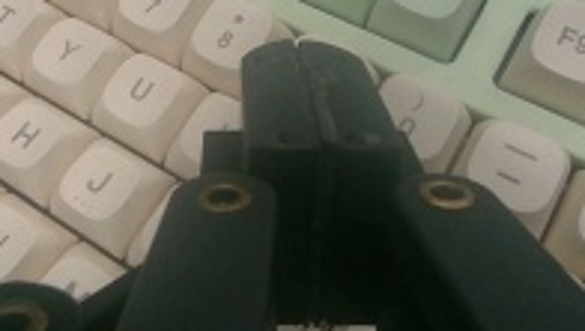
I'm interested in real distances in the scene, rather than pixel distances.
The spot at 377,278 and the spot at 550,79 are 6.0 cm apart.
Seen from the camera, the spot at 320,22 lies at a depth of 13.2 cm.
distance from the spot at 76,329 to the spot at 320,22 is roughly 9.0 cm
